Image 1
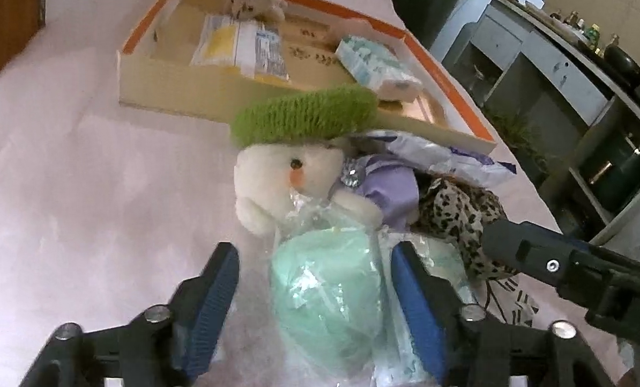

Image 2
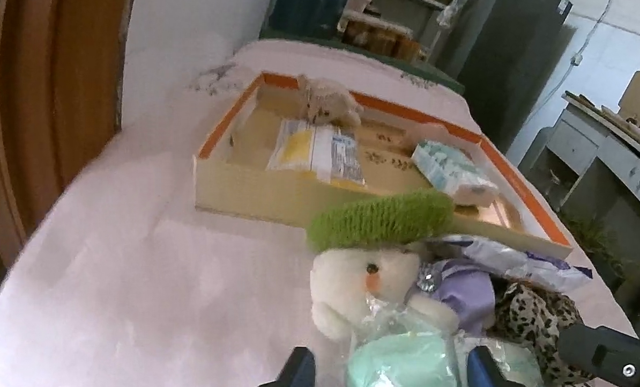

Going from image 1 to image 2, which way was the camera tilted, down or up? up
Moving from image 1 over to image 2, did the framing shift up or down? up
